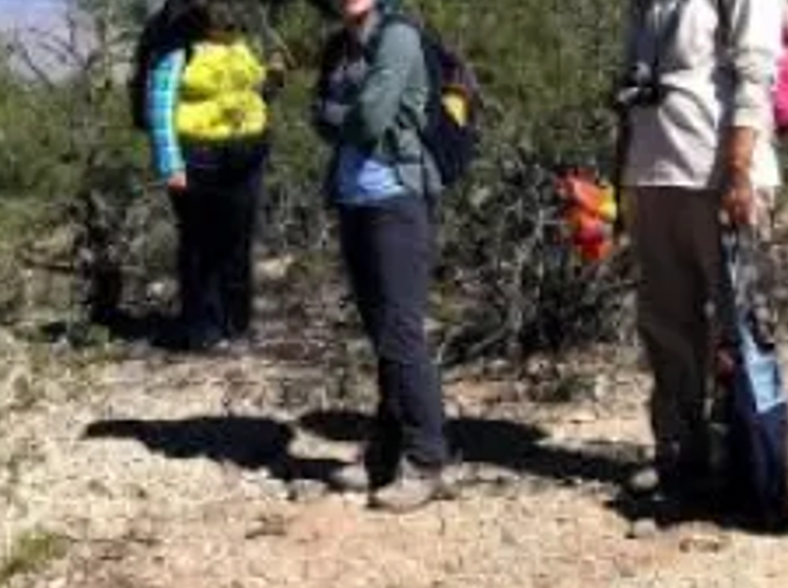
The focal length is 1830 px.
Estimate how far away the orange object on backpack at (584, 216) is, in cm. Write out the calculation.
Opposite edges: (583, 170), (598, 262)
Actual span: about 26.1 cm
Span in the image = sqrt((598 - 583)^2 + (262 - 170)^2) = 93 px
Distance from the camera = focal length * actual span / span in the image = 1830 * 26.1 / 93 = 513.6 cm
